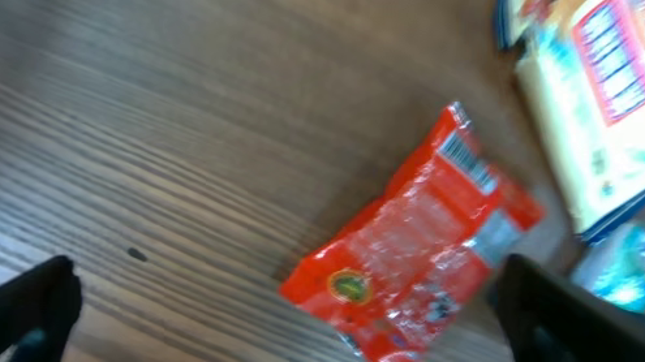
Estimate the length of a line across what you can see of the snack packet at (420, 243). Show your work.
True size ≈ 15.0 cm
Opposite edges: (340, 330), (493, 167)
Size in pixels = √((493 − 340)² + (330 − 167)²) = 224 px
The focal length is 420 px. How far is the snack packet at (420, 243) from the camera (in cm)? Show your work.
Distance from the camera = focal length × true size / size in pixels = 420 × 15.0 / 224 = 28.1 cm
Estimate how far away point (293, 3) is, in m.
0.27
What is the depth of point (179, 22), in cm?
26.3
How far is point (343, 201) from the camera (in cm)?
29.1
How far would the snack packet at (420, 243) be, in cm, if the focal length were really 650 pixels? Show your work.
Distance from the camera = focal length × true size / size in pixels = 650 × 15.0 / 224 = 43.5 cm
